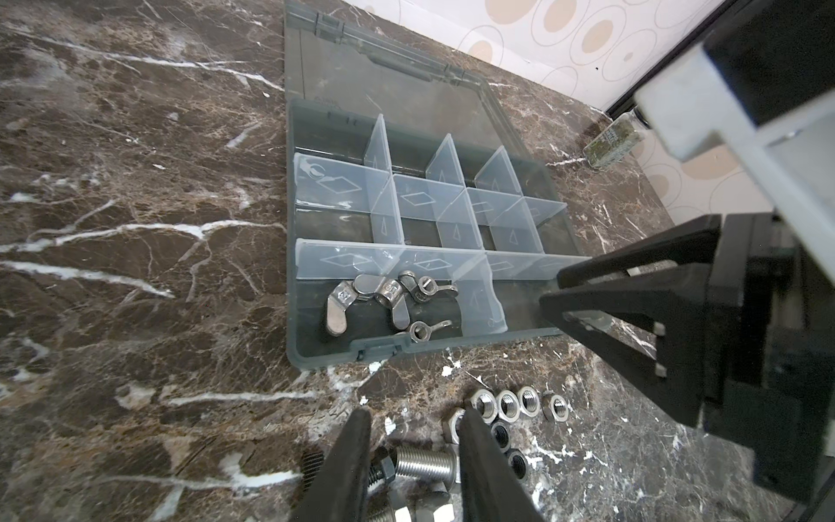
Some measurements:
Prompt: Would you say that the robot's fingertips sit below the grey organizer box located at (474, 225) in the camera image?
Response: Yes.

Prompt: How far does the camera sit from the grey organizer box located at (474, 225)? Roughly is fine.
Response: Approximately 25 cm.

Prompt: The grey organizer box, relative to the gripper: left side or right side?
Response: Right.

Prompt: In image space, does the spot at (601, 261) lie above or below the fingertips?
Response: Above.

